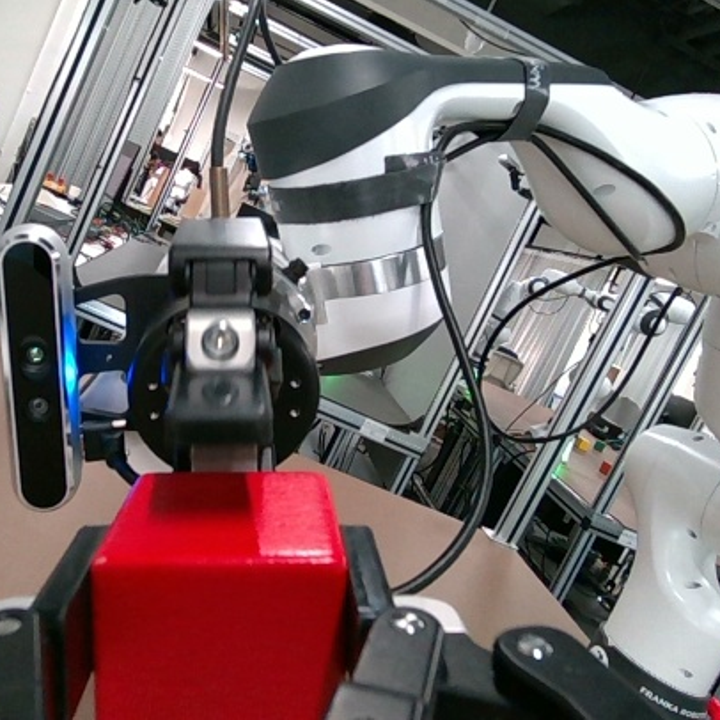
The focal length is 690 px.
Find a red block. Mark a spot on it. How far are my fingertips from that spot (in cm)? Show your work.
Where the fingertips would meet: pixel (223, 561), depth ≈ 16.4 cm
Red block: pixel (219, 570), depth ≈ 12.9 cm
Forward = object depth - fingertip depth = 12.9 - 16.4 = -3.5 cm
Right of the fingertips ≈ 0.1 cm
Down from the fingertips ≈ -1.2 cm
Total distance = √(forward² + right² + down²) = √((-3.5)² + 0.1² + (-1.2)²) = 3.7 cm
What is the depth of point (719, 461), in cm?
74.7
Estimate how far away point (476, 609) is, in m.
1.073
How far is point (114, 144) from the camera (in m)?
1.785
